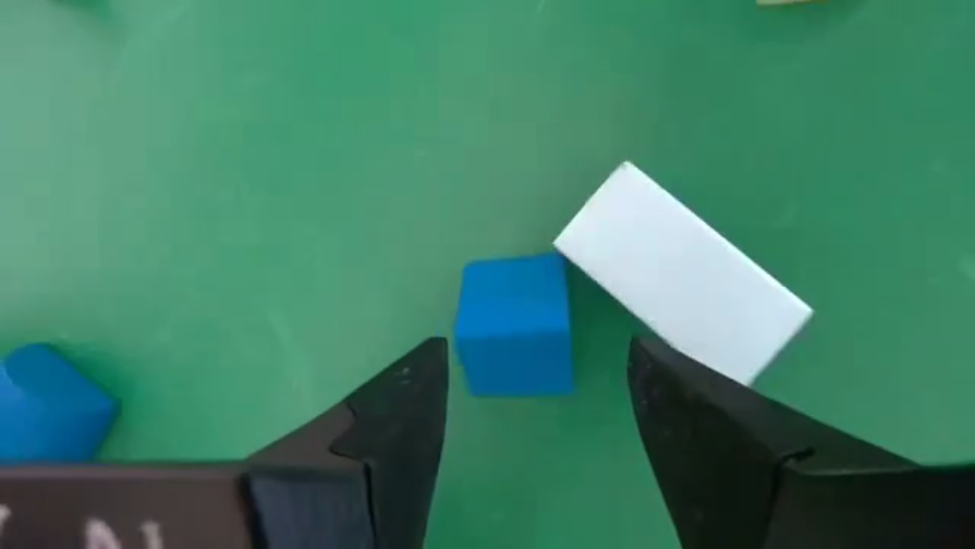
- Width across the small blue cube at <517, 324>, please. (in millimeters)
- About 28mm, judging by the image.
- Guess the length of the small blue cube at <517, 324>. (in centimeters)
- 3.9cm end to end.
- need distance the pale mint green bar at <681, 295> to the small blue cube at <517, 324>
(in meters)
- About 0.045m apart.
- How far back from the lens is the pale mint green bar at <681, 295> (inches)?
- 5.1in from the camera.
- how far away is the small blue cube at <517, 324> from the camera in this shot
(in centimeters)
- The camera is 11.8cm from the small blue cube at <517, 324>.
